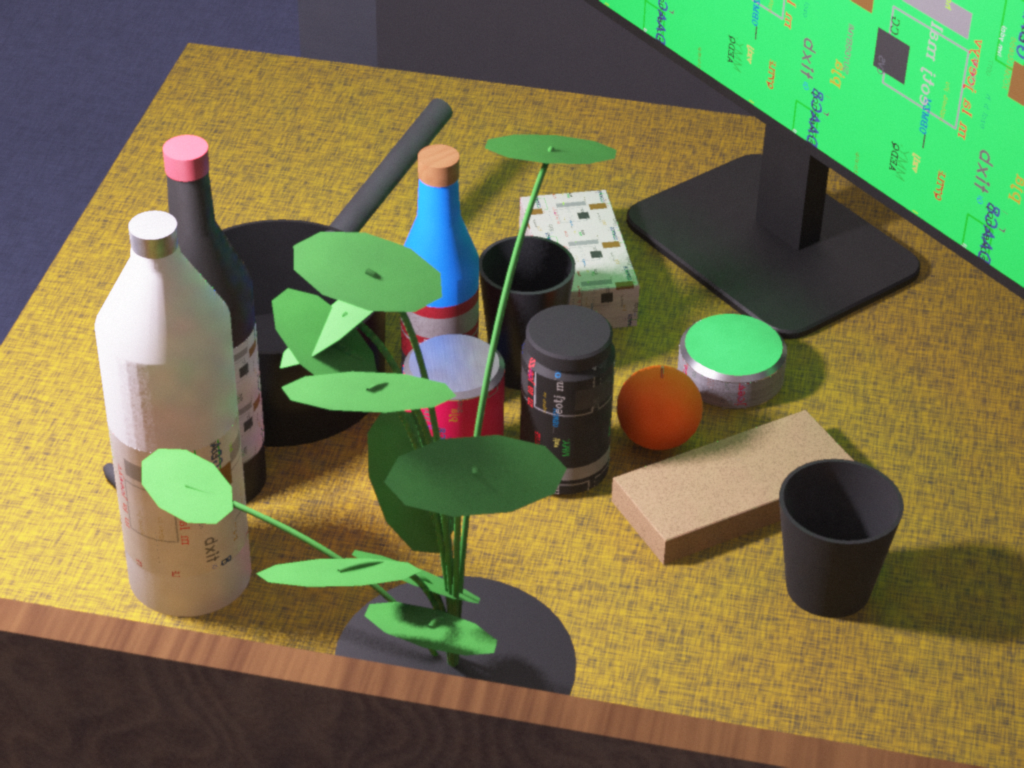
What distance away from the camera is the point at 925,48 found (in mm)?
1679

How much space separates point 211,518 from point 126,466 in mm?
165

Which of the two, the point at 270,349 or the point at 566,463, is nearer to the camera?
the point at 566,463

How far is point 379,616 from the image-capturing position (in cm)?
132.9

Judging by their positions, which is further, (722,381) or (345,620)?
(722,381)

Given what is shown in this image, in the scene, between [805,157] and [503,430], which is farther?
[805,157]

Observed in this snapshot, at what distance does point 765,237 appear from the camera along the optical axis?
1.935m

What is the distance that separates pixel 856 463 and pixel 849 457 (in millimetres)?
97

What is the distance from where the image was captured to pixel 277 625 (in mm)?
1591

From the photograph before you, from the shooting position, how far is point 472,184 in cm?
200.6

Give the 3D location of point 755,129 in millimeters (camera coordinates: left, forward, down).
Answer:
(-225, 2080, -235)

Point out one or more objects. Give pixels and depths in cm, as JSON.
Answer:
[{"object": "can", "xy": [733, 360], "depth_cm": 176.9}, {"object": "bottle", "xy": [174, 409], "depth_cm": 147.2}]

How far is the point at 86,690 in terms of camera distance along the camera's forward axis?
107.4 cm

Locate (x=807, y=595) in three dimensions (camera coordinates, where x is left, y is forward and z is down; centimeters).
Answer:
(-20.9, 159.5, 15.0)

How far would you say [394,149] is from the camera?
1.849 m

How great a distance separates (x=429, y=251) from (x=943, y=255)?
0.511 metres

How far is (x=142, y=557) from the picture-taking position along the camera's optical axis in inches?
61.79

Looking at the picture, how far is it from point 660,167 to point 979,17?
18.23 inches
